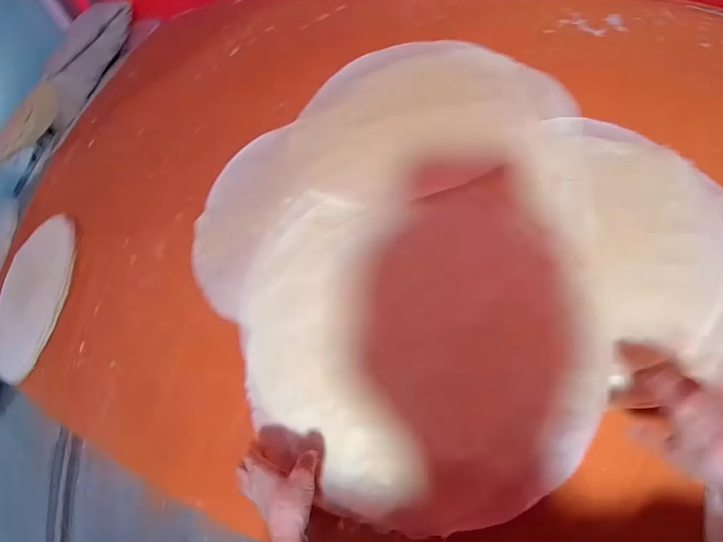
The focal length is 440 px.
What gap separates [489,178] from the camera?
554 millimetres

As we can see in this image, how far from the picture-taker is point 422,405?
0.445 metres

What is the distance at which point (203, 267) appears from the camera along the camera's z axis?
0.658m

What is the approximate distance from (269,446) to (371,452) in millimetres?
126

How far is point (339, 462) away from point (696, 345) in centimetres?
42.4

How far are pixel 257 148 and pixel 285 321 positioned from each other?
331 millimetres

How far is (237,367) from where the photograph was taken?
555mm

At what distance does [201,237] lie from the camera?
2.243 feet

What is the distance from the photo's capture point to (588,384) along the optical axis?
0.397 m

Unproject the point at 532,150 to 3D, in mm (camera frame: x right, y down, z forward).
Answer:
(221, -172, 551)

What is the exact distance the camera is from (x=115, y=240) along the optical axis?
0.796 m

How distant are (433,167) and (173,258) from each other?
43.8 cm

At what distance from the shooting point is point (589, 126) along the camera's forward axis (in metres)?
0.545

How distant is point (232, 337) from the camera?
22.66 inches

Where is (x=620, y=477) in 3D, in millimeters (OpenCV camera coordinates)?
(252, 204, 345)

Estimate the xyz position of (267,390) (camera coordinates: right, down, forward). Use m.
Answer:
(-0.120, 0.141, 0.522)

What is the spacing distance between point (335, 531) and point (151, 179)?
0.768 metres
